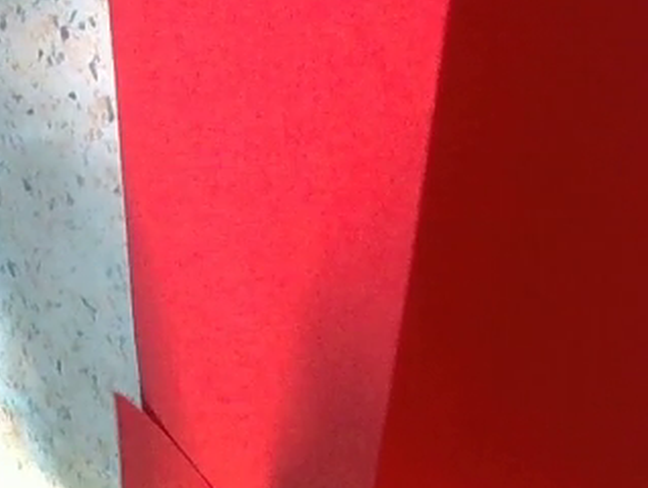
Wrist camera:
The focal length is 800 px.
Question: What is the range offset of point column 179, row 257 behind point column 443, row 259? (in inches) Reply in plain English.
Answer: Point column 179, row 257 is 1.9 inches farther back.

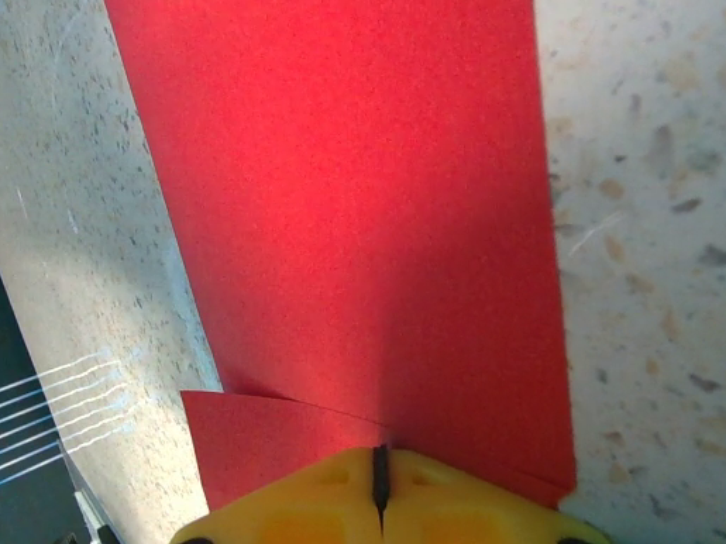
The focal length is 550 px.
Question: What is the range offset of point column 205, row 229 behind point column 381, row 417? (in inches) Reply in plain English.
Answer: Point column 205, row 229 is 1.3 inches farther back.

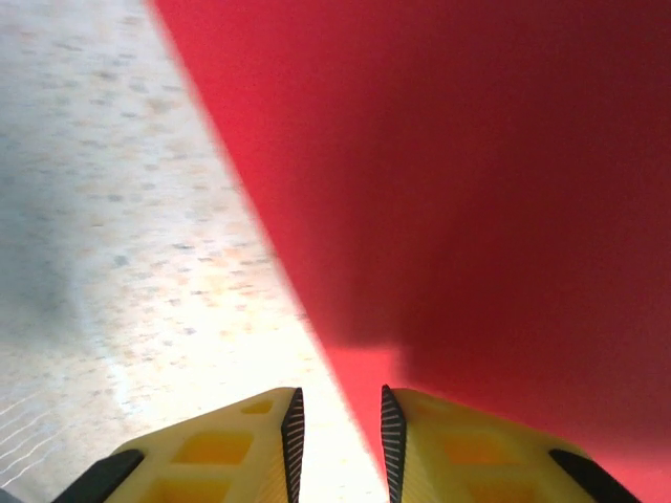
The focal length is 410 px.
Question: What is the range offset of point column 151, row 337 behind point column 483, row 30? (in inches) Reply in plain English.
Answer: Point column 151, row 337 is 3.9 inches farther back.

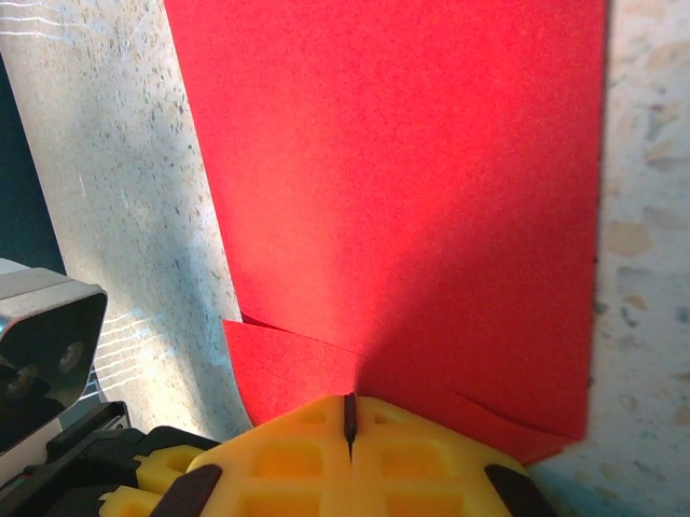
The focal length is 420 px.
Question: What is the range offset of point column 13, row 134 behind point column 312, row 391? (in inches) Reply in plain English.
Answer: Point column 13, row 134 is 17.9 inches farther back.

